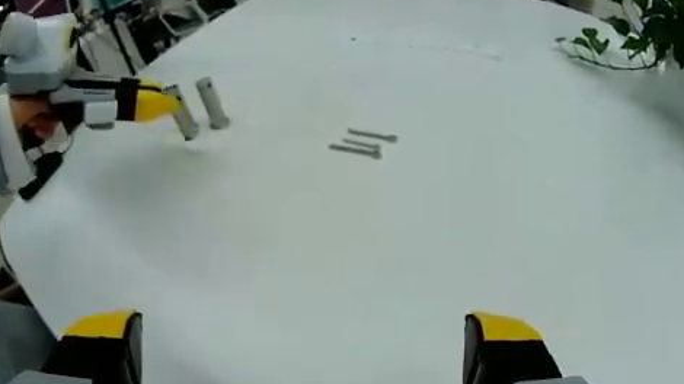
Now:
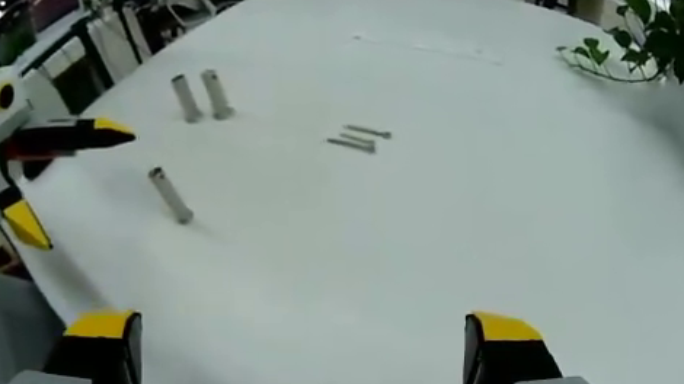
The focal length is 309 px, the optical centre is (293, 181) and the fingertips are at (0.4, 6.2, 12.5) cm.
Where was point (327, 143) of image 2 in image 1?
[330, 149]
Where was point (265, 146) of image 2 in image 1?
[266, 154]
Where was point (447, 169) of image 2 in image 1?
[455, 170]
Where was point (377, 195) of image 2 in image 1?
[385, 201]
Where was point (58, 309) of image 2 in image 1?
[56, 329]
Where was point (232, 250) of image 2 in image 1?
[236, 263]
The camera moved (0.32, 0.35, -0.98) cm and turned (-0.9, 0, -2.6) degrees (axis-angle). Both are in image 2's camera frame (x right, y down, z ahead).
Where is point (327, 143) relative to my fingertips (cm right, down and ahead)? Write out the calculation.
In image 1: (330, 149)
Lens distortion: small
Without the rotation = (330, 149) rotated by (0.9, 0, 2.6) degrees = (332, 146)
Disparity in x = 332 - 327 = 5 px, too small to triangulate
Estimated depth ≈ 31.6 cm
Right of the camera ≈ 3.6 cm
Down from the camera ≈ -4.0 cm
Offset = (right, down, depth) - fingertips = (3.6, -4.0, 31.6) - (0.4, 6.2, 12.5) = (3.2, -10.2, 19.1) cm
Between the fingers? no
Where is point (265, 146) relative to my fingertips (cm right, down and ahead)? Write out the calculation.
In image 1: (266, 154)
Lens distortion: small
Without the rotation = (266, 154) rotated by (0.9, 0, 2.6) degrees = (267, 148)
Disparity in x = 267 - 265 = 2 px, too small to triangulate
Estimated depth ≈ 33.0 cm
Right of the camera = (x - centre x) × depth / focal length = (265 - 293) × 33.0 / 309 = -3.0 cm
Down from the camera = (y - centre y) × depth / focal length = (146 - 181) × 33.0 / 309 = -3.7 cm
Offset = (right, down, depth) - fingertips = (-3.0, -3.7, 33.0) - (0.4, 6.2, 12.5) = (-3.4, -9.9, 20.5) cm
Between the fingers? no
